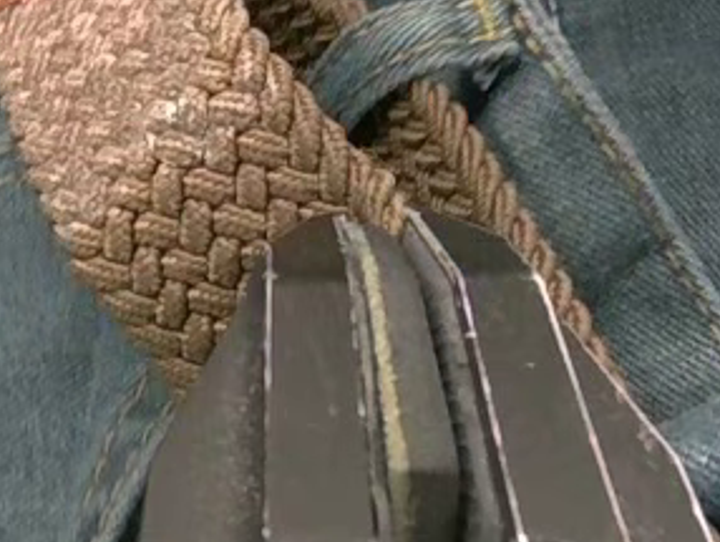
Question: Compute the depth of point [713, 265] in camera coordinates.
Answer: roughly 143 millimeters

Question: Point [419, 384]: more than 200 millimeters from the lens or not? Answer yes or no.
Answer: no

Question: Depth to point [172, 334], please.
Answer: roughly 103 millimeters

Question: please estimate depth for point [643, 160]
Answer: roughly 153 millimeters

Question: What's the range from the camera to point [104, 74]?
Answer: roughly 108 millimeters

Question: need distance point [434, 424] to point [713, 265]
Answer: roughly 89 millimeters

